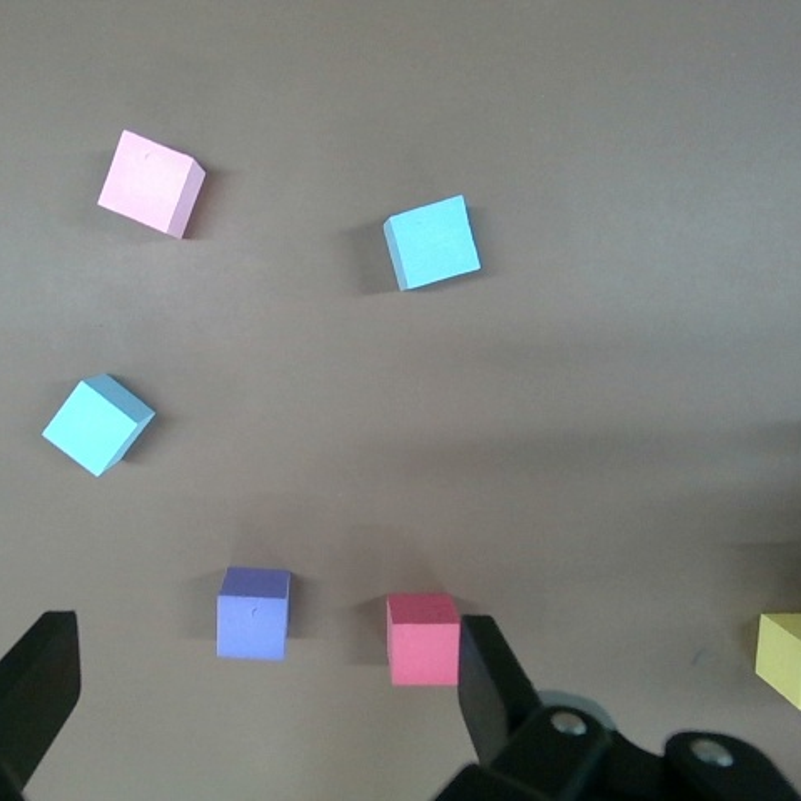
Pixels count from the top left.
If the gripper sweeps from the far left of the camera view to the far right, does it pass the light blue block @ <100, 418> after or before passing its current position? Return JSON.
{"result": "before"}
In pixel coordinates where y counts downward from the top row, which of the pink block @ <154, 182> or the purple cube @ <254, 596> has the larger y value? Return JSON.
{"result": "the purple cube"}
If the light blue block @ <100, 418> and the purple cube @ <254, 596> swapped places, which one would move rightward in the picture, the purple cube @ <254, 596> or the light blue block @ <100, 418>? Return JSON.
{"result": "the light blue block"}
In a NumPy image array indexed as img[row, col] with row 0 at the top, is the row index of the pink block @ <154, 182> smaller than that of the purple cube @ <254, 596>? Return JSON.
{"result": "yes"}
Would it be wrong to say the gripper is to the left of the pink block @ <154, 182> in the wrist camera image? Return JSON.
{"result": "yes"}
